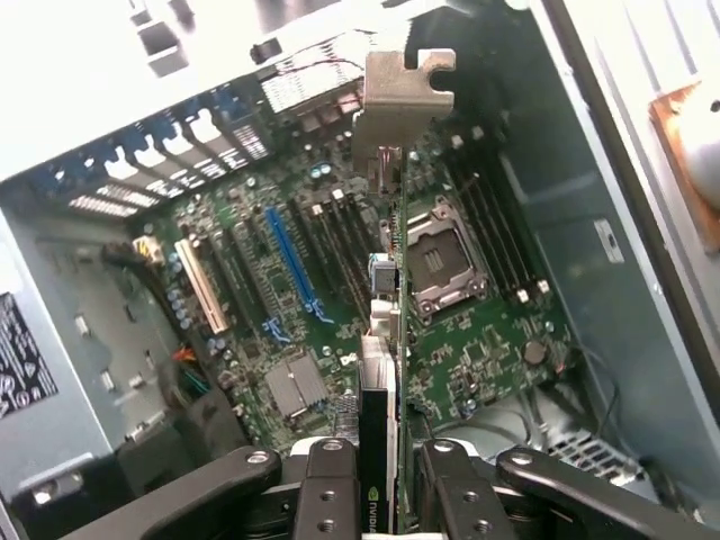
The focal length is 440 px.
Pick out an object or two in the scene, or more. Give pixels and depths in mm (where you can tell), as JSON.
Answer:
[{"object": "gpu", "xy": [387, 336]}, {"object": "motherboard", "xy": [474, 336], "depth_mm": 404}]

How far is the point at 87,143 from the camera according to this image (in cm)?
24.5

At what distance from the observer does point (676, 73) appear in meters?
0.425

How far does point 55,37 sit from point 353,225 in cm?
32.4

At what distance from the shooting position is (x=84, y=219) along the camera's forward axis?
1.076 ft

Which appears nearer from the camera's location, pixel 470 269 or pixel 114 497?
pixel 114 497

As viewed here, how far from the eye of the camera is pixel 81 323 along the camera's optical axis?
10.73 inches

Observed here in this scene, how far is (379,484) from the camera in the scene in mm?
120

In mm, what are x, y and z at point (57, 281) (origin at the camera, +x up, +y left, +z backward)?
(-4, 185, -270)

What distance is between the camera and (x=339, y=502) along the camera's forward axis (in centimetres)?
8.1

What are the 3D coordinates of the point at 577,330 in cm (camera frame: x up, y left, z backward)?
(-5.0, -19.7, -39.7)

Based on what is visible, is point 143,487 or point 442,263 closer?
point 143,487

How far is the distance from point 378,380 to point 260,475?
46mm

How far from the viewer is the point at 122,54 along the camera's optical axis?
40.5cm

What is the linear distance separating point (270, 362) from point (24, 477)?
18.9 centimetres

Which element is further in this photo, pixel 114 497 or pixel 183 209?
pixel 183 209

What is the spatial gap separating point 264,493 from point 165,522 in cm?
2.3

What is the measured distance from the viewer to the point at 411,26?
1.011ft
